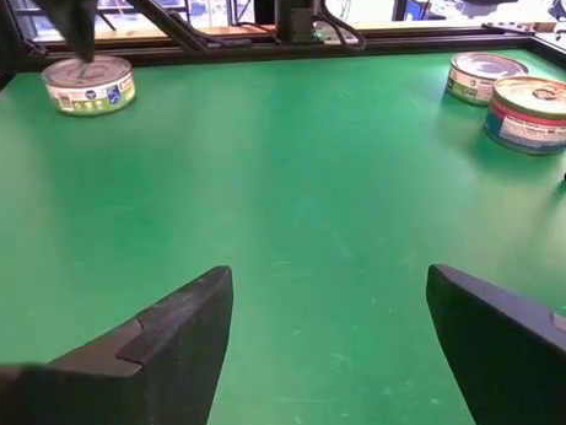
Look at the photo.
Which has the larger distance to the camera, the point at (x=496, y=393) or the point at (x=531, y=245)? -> point at (x=531, y=245)
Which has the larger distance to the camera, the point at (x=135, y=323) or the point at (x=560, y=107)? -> point at (x=560, y=107)
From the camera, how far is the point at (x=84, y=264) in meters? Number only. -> 0.255
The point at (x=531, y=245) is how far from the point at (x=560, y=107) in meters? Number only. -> 0.157
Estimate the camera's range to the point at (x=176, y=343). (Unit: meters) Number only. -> 0.069
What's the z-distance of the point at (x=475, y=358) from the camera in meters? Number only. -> 0.081
